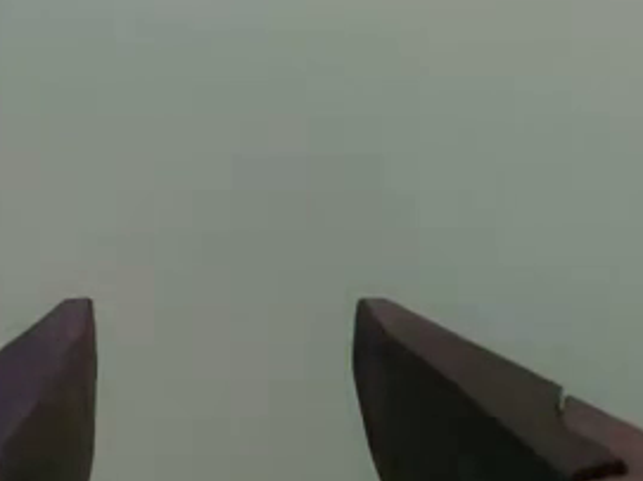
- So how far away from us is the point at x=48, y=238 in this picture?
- Roughly 28.7cm from the viewpoint.
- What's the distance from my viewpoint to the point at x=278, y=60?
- The point at x=278, y=60 sits about 29.2cm away.
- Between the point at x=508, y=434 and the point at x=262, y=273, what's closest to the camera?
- Should be the point at x=508, y=434.
